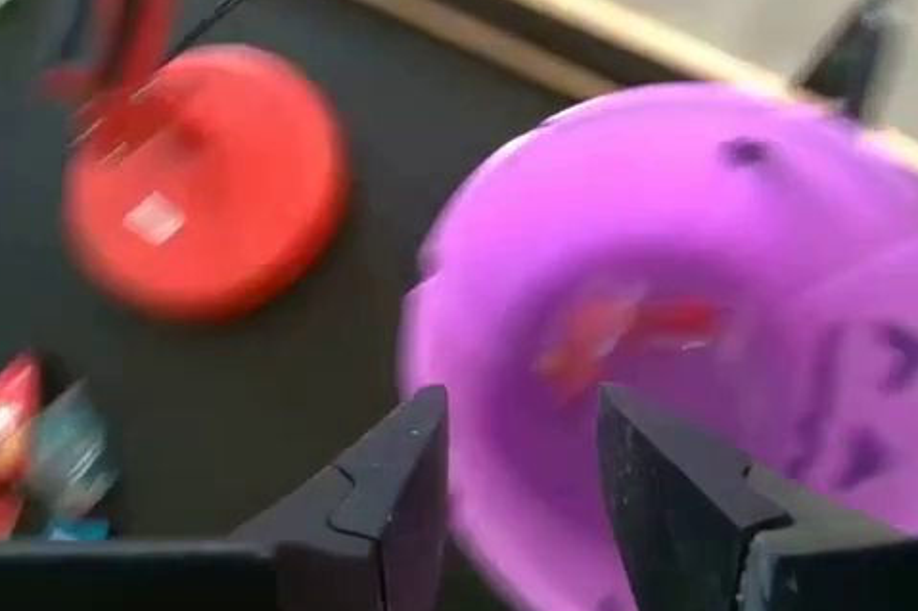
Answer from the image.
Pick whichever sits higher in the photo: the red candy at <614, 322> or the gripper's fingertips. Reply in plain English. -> In the photo, the red candy at <614, 322> appears higher than the gripper's fingertips.
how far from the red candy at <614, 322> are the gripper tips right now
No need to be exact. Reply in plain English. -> Straight-line range from the fingertips to the red candy at <614, 322>: 8 inches.
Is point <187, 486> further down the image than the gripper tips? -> Yes.
